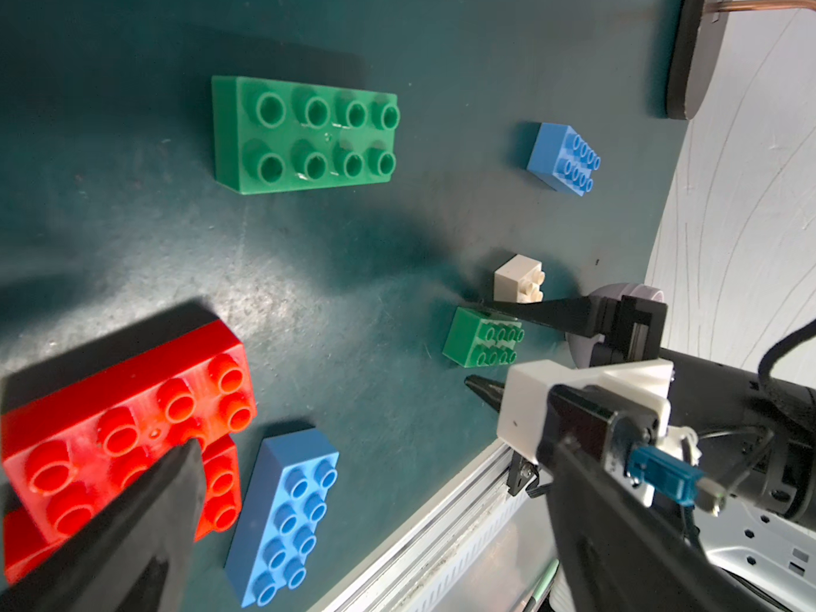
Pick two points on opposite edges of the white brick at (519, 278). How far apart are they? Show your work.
Actual size ≈ 3.7 cm
Endpoints: (493, 276), (543, 280)
Size in pixels = √((543 - 493)² + (280 - 276)²) = 50 px
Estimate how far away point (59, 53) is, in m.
0.10
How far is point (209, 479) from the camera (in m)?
0.13
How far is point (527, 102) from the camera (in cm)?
24.4
